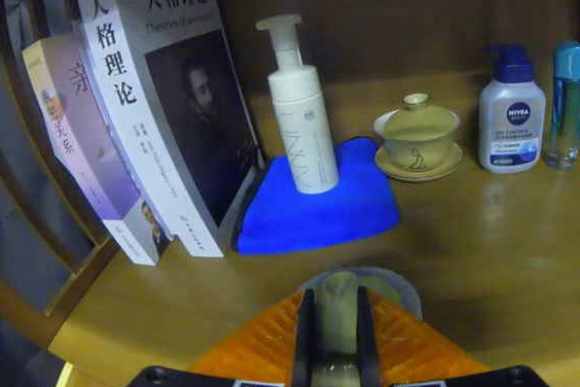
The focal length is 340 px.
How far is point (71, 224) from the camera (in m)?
0.23
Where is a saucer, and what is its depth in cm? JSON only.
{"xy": [420, 175], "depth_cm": 29.7}
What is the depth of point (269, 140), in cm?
39.2
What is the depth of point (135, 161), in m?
0.22
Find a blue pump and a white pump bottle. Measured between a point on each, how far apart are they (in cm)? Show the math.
Blue pump: at (511, 112), depth: about 26.1 cm
White pump bottle: at (301, 112), depth: about 26.7 cm
Offset across the image: about 17.8 cm
Depth offset = 26.7 - 26.1 = 0.6 cm
Distance = sqrt(offset across the image^2 + depth offset^2) = sqrt(17.8^2 + 0.6^2) = 17.8 cm
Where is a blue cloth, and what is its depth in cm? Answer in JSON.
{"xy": [319, 209], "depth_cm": 26.6}
